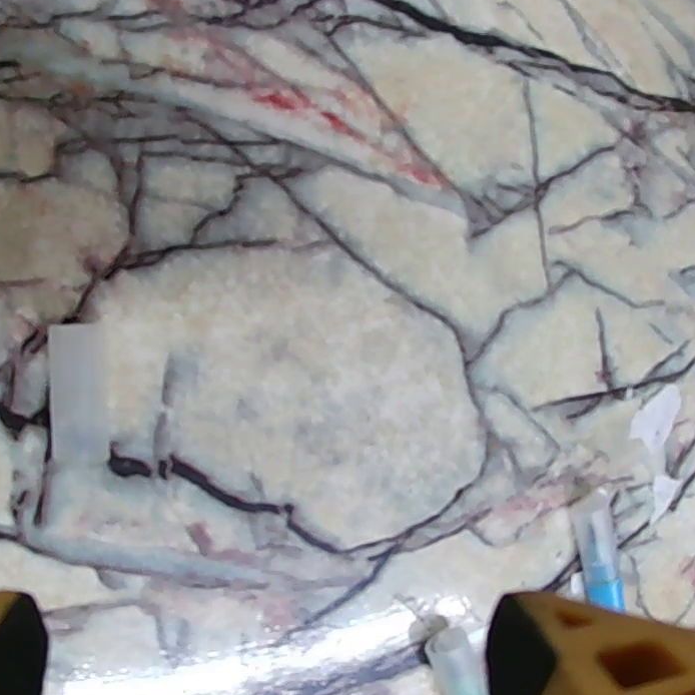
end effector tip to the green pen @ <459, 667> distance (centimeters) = 15
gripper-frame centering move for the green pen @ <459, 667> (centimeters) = 7 right; 12 down
